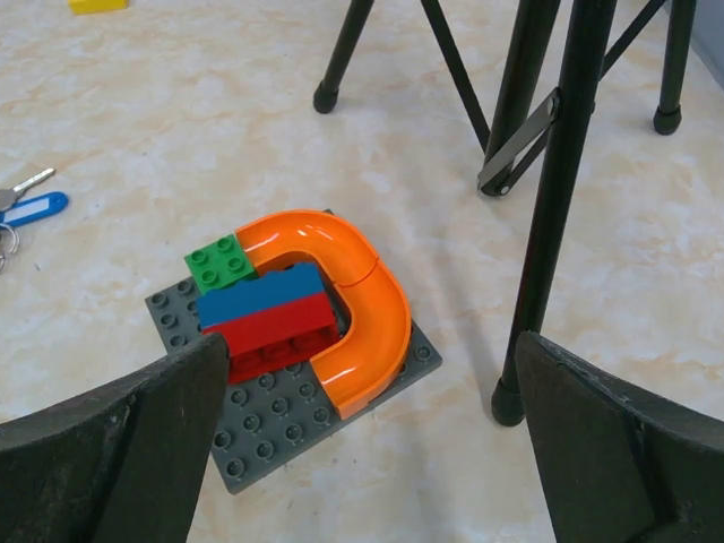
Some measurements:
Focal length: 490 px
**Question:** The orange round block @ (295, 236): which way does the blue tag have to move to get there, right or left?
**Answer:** Right

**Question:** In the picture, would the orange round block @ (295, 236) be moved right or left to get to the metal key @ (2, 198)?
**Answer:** Left

